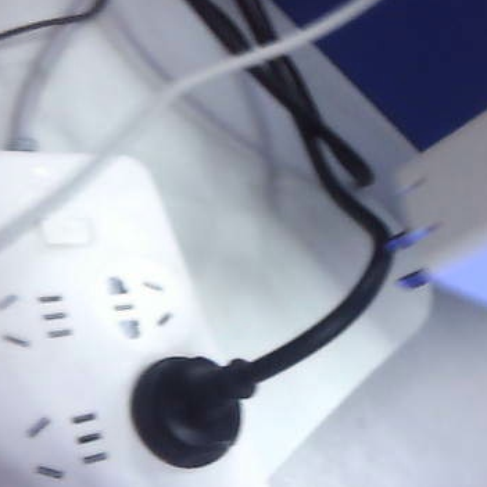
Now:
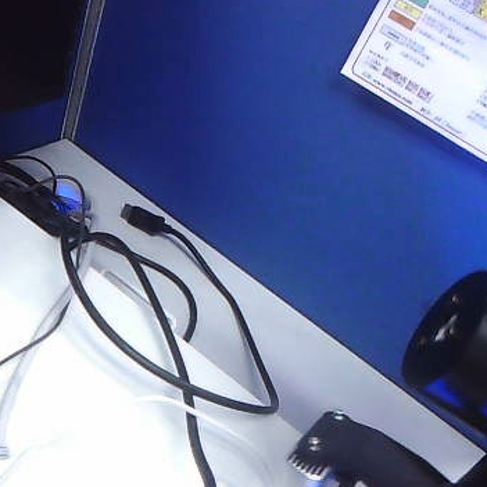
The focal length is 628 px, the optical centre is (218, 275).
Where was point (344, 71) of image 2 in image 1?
out of view
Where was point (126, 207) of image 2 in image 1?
out of view
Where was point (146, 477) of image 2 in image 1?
[220, 228]
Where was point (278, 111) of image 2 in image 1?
out of view
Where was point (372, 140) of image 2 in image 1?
out of view
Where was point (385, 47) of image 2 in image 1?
out of view
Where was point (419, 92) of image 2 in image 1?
out of view
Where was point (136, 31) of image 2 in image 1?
out of view
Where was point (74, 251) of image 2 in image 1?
out of view
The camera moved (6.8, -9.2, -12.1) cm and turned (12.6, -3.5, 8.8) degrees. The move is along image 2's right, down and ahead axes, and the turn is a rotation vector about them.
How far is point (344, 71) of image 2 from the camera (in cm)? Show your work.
Match in image 1: out of view, so can't triangulate
Estimated depth ≈ 51.8 cm
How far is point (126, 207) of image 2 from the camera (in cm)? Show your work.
Match in image 1: out of view, so can't triangulate
Estimated depth ≈ 69.0 cm
